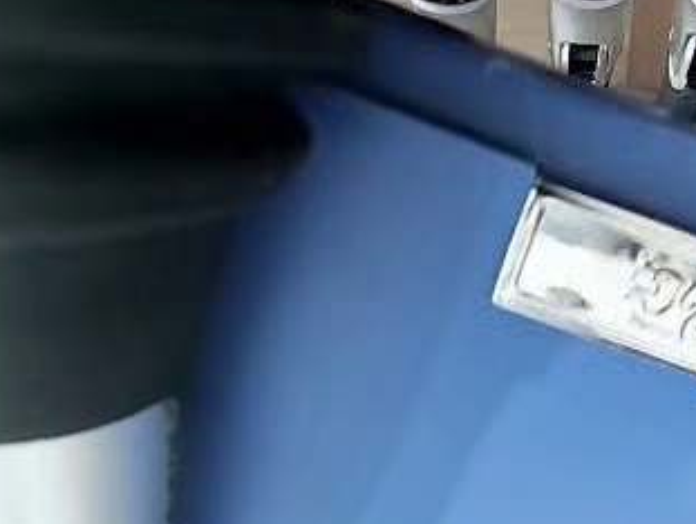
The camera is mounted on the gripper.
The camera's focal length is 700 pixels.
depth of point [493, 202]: 0.089 metres
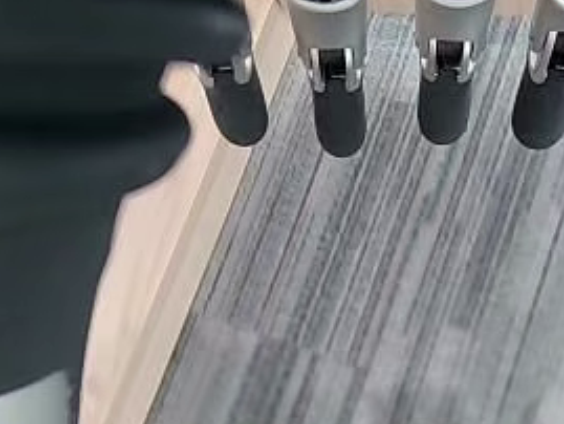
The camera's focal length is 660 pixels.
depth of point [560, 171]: 0.645 metres
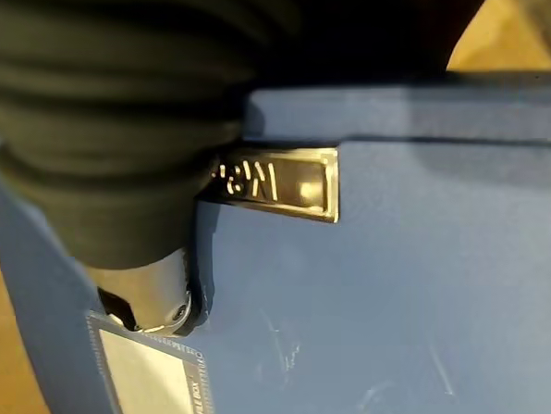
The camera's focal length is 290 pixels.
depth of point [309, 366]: 0.095 metres
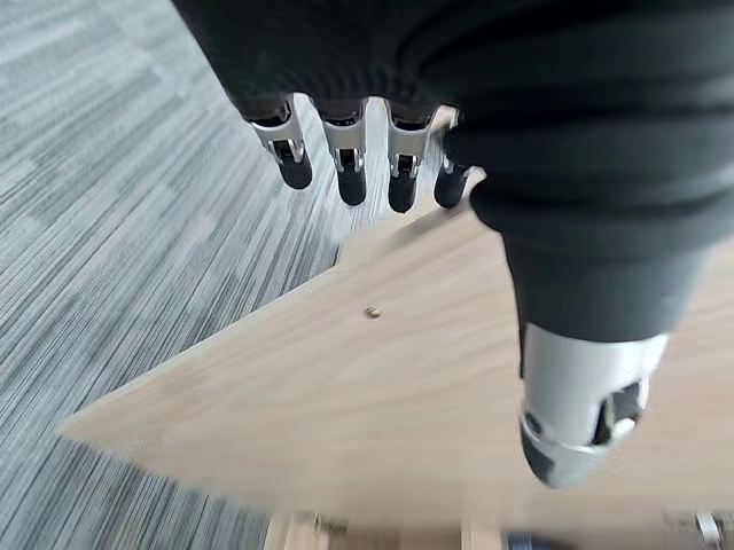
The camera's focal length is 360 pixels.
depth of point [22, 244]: 0.588 metres
